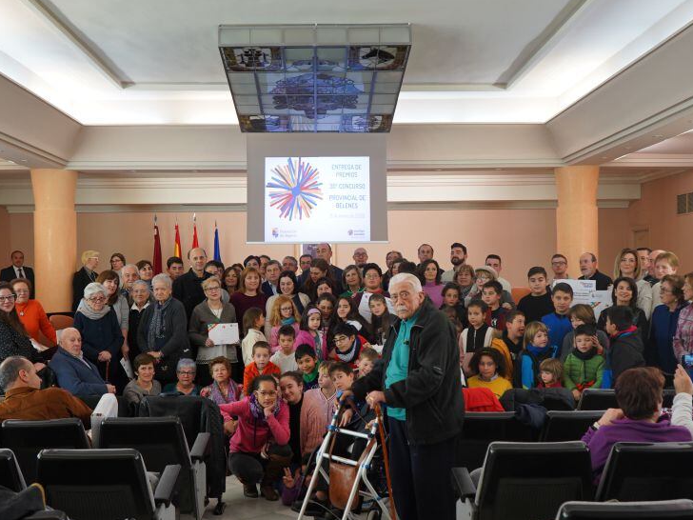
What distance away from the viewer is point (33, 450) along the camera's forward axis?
3532 millimetres

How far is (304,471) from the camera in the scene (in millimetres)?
4519

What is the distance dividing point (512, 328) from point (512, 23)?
2.77m

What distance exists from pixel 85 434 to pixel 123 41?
464cm

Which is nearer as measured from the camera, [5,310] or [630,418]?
[630,418]

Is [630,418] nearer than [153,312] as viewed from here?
Yes

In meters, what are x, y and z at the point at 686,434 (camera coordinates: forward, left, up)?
(2.95, -1.37, -0.71)

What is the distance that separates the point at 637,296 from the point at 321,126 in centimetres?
399

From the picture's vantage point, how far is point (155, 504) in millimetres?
3056

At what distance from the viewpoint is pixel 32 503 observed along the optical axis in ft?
6.19

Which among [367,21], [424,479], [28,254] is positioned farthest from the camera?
[28,254]

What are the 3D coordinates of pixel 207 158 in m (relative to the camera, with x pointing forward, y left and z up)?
(9.49, 1.83, 1.33)

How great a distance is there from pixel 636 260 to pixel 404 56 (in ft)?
10.5

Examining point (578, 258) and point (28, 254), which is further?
point (28, 254)

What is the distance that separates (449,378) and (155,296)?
3.68 meters

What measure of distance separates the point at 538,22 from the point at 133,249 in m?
8.97

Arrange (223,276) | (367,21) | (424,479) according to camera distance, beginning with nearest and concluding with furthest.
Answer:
(424,479) < (367,21) < (223,276)

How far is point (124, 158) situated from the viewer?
939cm

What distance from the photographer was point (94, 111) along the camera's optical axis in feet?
29.9

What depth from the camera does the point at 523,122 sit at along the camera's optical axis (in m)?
9.35

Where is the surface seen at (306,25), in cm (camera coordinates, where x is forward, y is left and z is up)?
(643, 35, 207)

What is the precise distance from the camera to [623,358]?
532 centimetres

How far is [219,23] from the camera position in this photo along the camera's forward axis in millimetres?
6404
